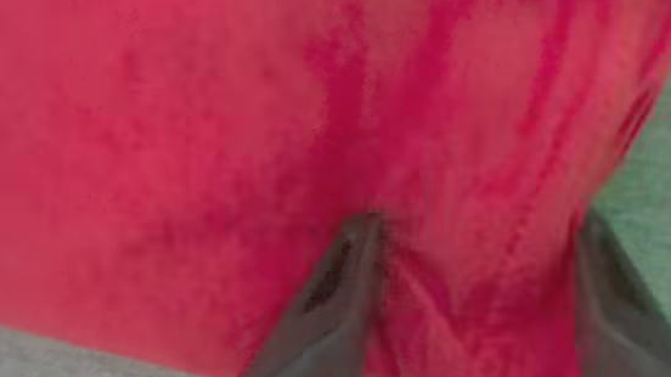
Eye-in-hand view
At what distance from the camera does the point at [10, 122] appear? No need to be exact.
Approx. 11 cm

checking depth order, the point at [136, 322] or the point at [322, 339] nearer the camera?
The point at [322, 339]

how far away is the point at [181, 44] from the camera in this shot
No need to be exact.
Approx. 10 cm

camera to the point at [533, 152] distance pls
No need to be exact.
Approx. 8 cm

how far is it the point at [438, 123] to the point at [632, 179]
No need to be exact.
Approx. 3 cm

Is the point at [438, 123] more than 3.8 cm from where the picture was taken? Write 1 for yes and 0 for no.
1

